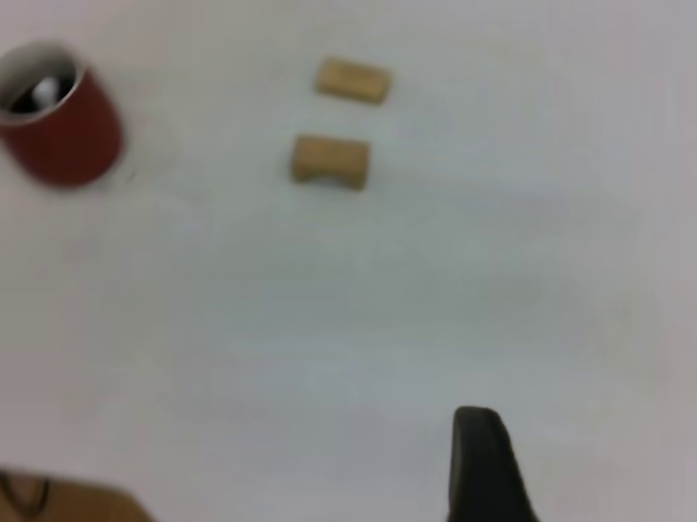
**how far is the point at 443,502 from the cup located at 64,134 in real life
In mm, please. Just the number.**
394

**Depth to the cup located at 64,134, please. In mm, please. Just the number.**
533

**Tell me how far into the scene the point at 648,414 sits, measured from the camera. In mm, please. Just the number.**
481

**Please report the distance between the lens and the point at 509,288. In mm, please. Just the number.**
528

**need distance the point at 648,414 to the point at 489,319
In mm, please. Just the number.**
126

